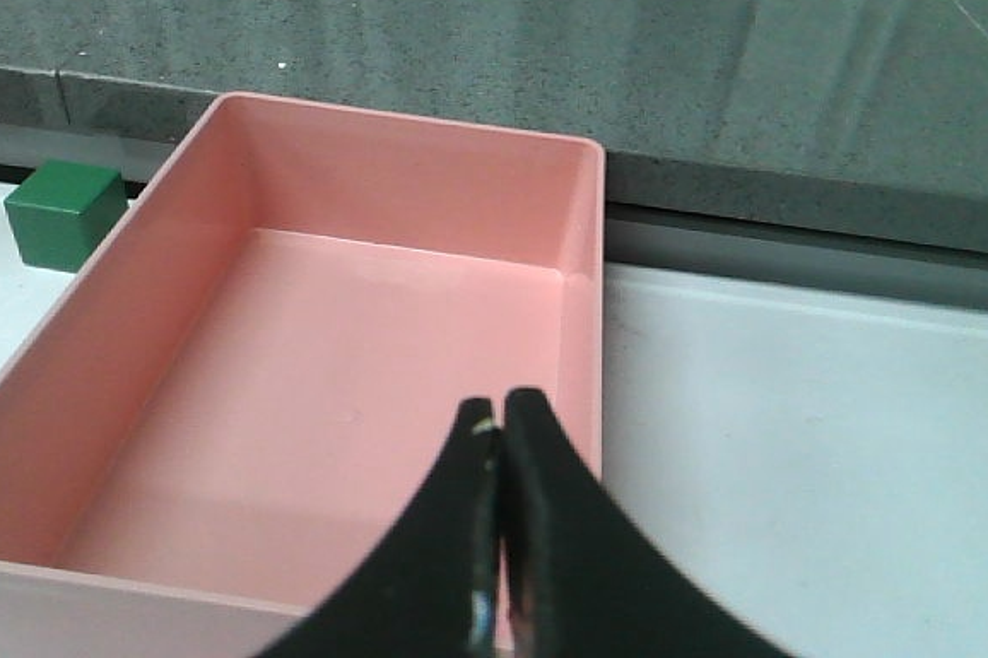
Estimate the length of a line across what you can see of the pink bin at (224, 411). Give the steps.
Actual span: about 24.0 cm
Opposite edges: (0, 376), (599, 376)
Span in the image = 599 - 0 = 599 px
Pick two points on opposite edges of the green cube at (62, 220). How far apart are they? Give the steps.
Actual span: about 6.7 cm
Opposite edges: (56, 269), (71, 162)
Span in the image = sqrt((71 - 56)^2 + (269 - 162)^2) = 108 px
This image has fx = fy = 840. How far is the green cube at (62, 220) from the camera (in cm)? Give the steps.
Depth = focal length * actual span / span in the image = 840 * 6.7 / 108 = 52.1 cm
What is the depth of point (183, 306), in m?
0.482
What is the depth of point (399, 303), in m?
0.524
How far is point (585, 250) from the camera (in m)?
0.476
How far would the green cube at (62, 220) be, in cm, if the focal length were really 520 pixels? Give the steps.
Depth = focal length * actual span / span in the image = 520 * 6.7 / 108 = 32.3 cm
